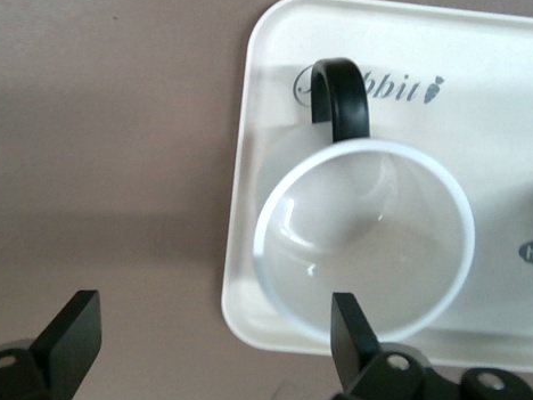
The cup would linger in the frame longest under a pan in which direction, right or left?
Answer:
Right
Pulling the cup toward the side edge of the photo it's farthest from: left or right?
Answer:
Left
